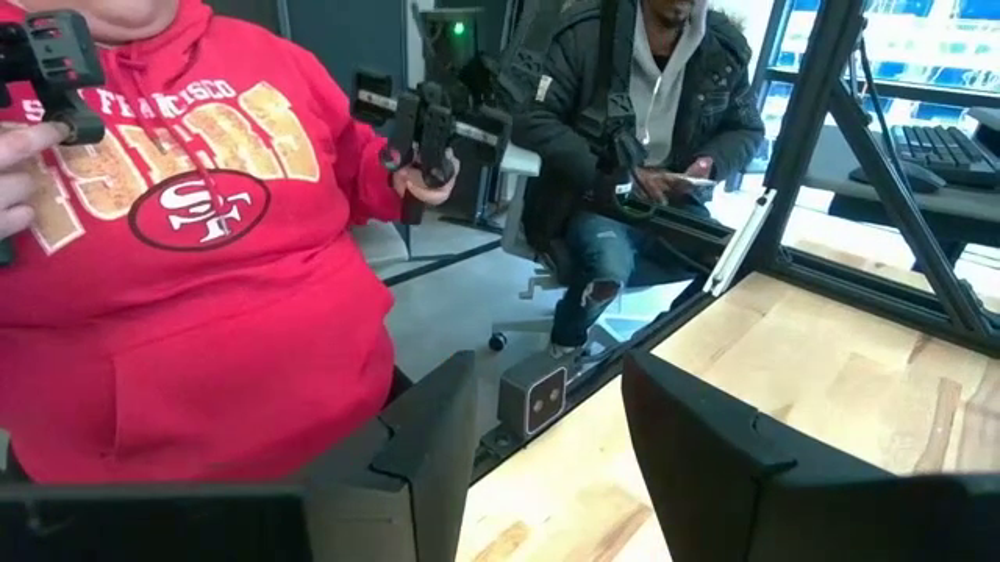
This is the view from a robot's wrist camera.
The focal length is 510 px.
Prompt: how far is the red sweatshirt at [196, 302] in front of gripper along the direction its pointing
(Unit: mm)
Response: 265 millimeters

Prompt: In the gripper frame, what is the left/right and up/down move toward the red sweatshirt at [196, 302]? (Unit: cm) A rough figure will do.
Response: left: 26 centimeters; down: 10 centimeters

